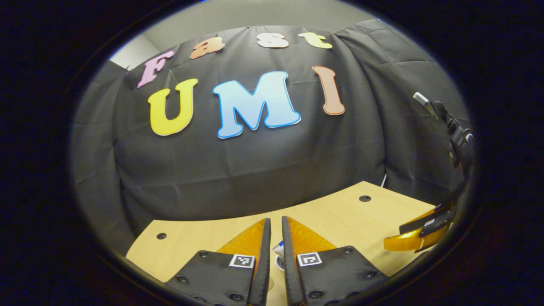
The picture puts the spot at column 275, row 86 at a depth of 68.3 cm.
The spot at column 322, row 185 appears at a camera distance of 70.4 cm.
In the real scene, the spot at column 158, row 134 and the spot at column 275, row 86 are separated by 74.6 cm, point to point.
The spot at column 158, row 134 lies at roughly 56.8 cm from the camera.
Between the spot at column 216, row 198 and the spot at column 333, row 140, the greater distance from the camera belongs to the spot at column 333, row 140.
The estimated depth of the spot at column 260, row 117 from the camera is 66.5 cm.
